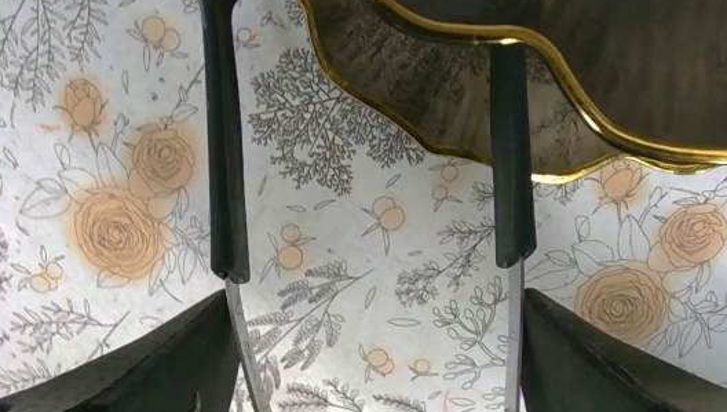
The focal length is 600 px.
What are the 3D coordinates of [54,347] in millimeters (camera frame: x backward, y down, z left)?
(-283, 67, 147)

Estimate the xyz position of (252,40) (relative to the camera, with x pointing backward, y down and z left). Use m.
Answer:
(-0.236, -0.064, 0.043)

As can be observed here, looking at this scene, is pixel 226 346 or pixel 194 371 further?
pixel 226 346

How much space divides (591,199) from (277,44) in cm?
13.8

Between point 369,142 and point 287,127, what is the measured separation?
0.111 feet

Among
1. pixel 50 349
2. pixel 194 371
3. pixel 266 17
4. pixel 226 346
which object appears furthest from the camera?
pixel 50 349

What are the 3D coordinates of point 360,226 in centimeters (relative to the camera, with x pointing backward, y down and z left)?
(-25.0, 0.9, 0.1)

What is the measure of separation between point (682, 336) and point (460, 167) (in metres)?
0.120

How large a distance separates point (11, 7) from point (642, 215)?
26.6cm

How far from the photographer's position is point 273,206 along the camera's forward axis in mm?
252

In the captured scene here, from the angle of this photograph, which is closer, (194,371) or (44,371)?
(194,371)

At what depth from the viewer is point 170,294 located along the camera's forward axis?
0.269 meters

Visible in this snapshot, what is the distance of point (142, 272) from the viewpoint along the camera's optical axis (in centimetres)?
26.7

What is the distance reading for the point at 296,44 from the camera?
234mm

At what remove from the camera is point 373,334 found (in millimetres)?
262

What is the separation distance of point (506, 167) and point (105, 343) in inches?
8.63

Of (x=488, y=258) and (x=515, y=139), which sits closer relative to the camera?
(x=515, y=139)

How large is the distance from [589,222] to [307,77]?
127 mm

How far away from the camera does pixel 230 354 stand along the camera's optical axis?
139 mm

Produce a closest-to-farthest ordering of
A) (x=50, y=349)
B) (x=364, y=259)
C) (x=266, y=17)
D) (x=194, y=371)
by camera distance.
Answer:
(x=194, y=371)
(x=266, y=17)
(x=364, y=259)
(x=50, y=349)

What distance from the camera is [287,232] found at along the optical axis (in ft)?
0.835

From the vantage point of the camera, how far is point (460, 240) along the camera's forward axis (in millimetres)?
247

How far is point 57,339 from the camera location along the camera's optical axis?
281 millimetres
